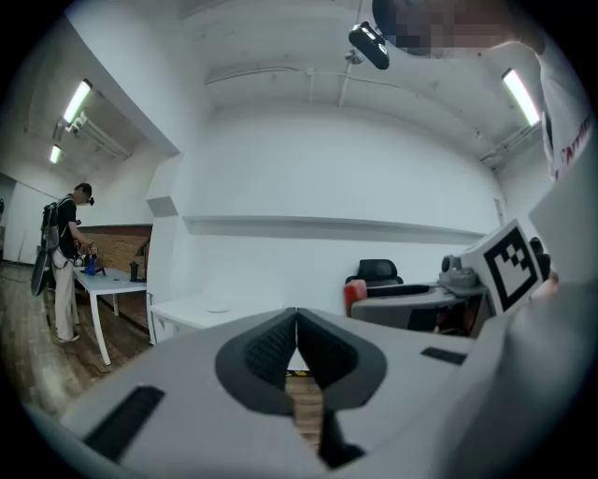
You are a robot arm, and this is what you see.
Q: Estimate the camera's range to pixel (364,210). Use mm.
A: About 1094 mm
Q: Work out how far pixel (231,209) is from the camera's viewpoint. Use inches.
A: About 43.8 in
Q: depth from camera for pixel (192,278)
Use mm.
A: About 1169 mm
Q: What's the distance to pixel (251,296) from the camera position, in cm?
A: About 114.4 cm
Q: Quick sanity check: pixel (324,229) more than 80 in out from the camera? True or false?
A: False
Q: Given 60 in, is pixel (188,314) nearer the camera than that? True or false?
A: True
